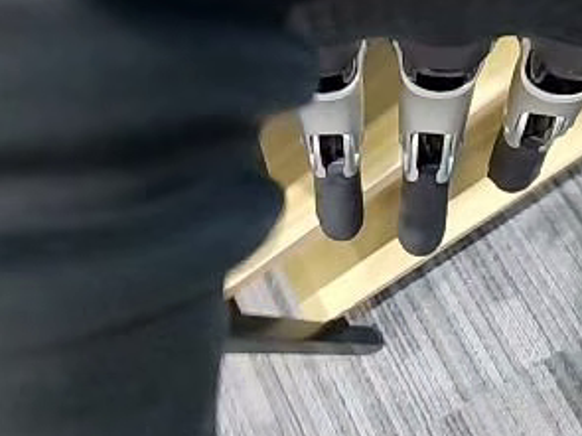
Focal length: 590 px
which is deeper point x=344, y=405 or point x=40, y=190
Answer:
My answer is point x=344, y=405.
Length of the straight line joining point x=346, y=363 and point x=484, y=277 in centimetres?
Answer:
It comes to 17.9 centimeters.
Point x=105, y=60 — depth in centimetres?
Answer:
Maybe 4.6 centimeters.
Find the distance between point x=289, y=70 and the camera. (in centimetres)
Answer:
Approximately 6.0 centimeters.
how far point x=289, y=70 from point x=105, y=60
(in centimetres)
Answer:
Roughly 1.9 centimeters.
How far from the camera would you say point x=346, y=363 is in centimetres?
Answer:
Around 64.0 centimeters.
